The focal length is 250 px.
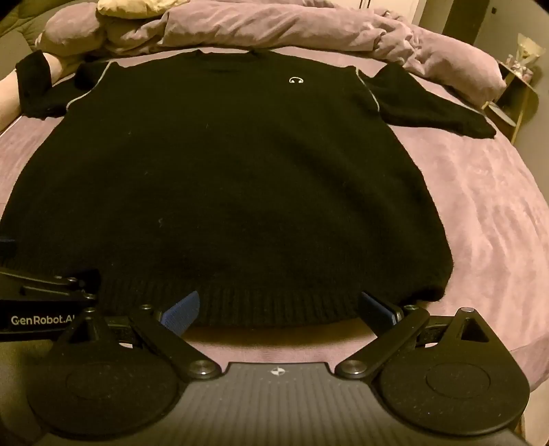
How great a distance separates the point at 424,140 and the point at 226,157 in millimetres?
337

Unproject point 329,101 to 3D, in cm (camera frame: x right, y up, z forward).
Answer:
(8.4, 21.1, 37.9)

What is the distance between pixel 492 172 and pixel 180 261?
1.773ft

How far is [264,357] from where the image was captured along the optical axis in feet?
0.601

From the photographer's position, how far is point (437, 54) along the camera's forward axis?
1.703 ft

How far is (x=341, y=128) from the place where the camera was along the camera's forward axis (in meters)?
0.332

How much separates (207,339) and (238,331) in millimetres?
26

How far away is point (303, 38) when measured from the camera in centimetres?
57.1

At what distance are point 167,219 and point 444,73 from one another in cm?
83.0

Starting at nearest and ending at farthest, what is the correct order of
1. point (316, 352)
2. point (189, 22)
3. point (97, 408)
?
point (97, 408), point (316, 352), point (189, 22)

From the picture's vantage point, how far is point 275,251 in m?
0.222

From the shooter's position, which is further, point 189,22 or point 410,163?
point 189,22

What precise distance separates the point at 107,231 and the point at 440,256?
33.7cm

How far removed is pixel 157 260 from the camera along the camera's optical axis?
0.203 m

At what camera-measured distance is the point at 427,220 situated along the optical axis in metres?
0.251

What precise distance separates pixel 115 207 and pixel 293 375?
0.804ft

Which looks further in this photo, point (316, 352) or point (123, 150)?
point (123, 150)

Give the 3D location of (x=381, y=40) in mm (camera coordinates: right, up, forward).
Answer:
(313, 575, 573)

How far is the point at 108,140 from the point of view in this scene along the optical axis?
0.274m

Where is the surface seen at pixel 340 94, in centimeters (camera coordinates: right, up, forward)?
(10.9, 24.1, 40.0)

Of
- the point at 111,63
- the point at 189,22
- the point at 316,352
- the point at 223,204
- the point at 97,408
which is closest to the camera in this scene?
the point at 97,408

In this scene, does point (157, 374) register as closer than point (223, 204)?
Yes

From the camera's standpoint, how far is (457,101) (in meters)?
0.553
